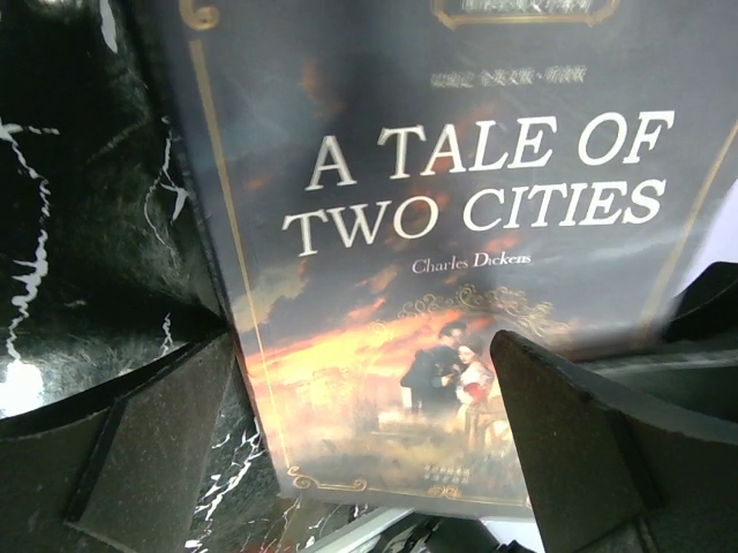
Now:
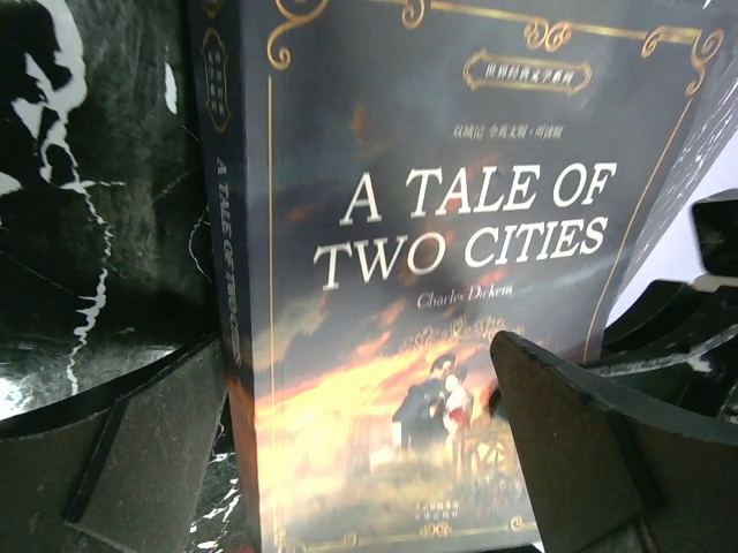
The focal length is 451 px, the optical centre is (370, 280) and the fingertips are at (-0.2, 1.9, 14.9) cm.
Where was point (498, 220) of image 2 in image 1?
[503, 180]
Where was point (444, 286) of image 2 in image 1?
[442, 251]
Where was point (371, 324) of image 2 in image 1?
[361, 290]
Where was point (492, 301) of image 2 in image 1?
[506, 270]
